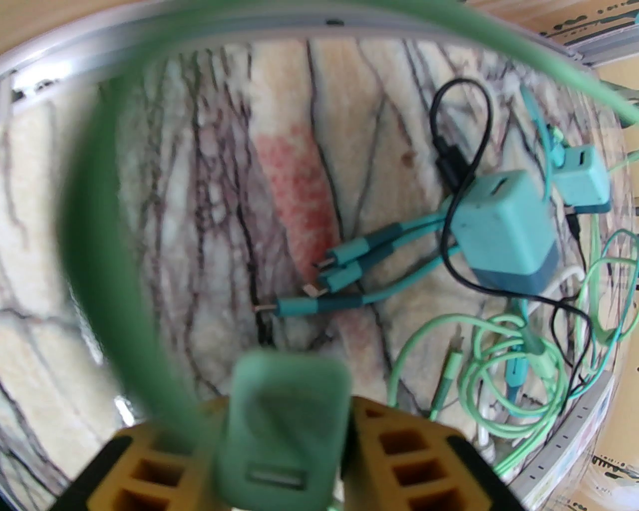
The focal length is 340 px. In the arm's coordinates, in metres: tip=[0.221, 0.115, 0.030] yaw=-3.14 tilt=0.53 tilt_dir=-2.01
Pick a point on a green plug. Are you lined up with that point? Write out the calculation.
Green plug: at (284, 398)
Going straight down, the gripper lands at: (273, 399)
Gap right in the image ≈ -0.003 m
Gap up in the image ≈ 0.011 m
Image right, in the arm's axes = (cos(yaw), sin(yaw)) = (cos(-3.14), sin(-3.14)) = (-1.000, -0.002)
Image up, in the arm's axes = (-sin(yaw), cos(yaw)) = (0.002, -1.000)
Move = gap right · image right + gap up · image up = -0.003 · (-1.000, -0.002) + 0.011 · (0.002, -1.000) = (0.003, -0.011) m
Target = tip + move = (0.221, 0.115) + (0.003, -0.011) = (0.224, 0.104) m
Distance to move = √(0.003² + (-0.011)²) = 0.011 m
Lined up (within 0.02 m)? 0.011 < 0.02, so yes
